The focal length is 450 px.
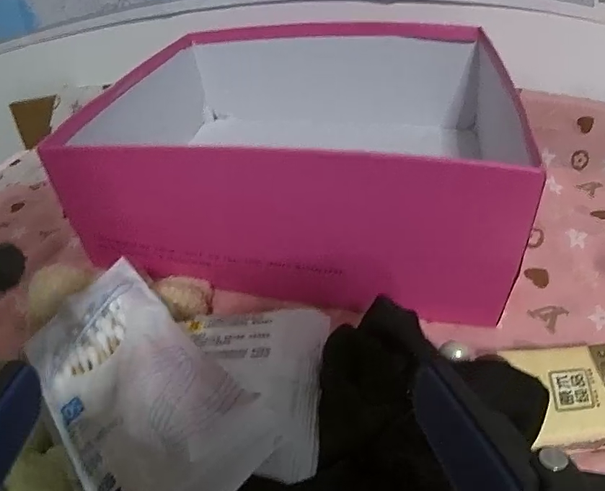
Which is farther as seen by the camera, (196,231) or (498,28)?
(498,28)

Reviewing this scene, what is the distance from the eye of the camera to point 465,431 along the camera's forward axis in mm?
83

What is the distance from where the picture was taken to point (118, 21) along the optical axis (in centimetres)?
44.6

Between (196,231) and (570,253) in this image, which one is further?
(570,253)

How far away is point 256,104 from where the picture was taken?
17.70 inches

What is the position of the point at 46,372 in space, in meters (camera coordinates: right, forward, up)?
(-0.125, 0.187, -0.065)

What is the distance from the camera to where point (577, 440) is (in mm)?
160

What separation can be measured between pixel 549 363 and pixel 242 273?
7.13 inches

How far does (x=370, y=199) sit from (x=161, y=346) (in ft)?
0.382

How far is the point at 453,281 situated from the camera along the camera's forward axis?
22.5 centimetres

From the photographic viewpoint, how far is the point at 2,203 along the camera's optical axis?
0.397 meters

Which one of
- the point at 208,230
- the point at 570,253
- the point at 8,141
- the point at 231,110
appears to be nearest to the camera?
the point at 208,230

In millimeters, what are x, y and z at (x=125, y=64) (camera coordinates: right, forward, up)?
(-212, 483, 225)

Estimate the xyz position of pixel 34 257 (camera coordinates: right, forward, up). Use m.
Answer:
(-0.221, 0.321, -0.010)

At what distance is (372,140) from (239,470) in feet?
1.079

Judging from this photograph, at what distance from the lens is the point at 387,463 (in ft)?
0.442

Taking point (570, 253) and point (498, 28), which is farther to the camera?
point (498, 28)

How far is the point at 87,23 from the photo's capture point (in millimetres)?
453

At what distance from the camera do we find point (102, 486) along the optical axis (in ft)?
0.466

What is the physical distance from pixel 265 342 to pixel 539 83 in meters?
0.372

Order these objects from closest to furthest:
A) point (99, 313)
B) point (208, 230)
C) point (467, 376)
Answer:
1. point (467, 376)
2. point (99, 313)
3. point (208, 230)

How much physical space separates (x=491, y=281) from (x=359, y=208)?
81mm

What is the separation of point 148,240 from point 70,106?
0.353 metres
